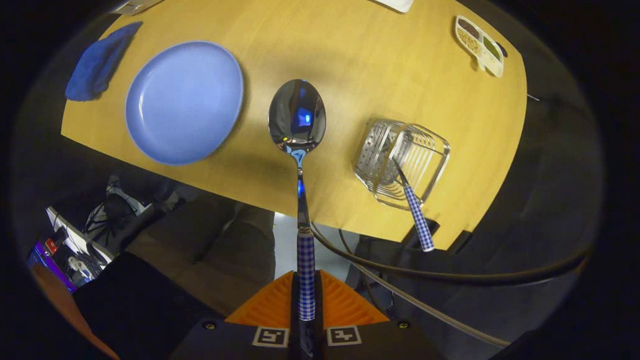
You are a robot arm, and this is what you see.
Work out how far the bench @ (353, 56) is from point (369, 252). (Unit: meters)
1.315 m
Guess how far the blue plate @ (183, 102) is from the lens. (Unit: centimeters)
23.1 cm
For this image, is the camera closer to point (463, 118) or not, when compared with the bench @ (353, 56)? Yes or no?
no
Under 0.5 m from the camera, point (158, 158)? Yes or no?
yes
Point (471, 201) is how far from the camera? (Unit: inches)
14.1 in
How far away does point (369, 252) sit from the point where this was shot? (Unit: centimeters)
127.4 cm
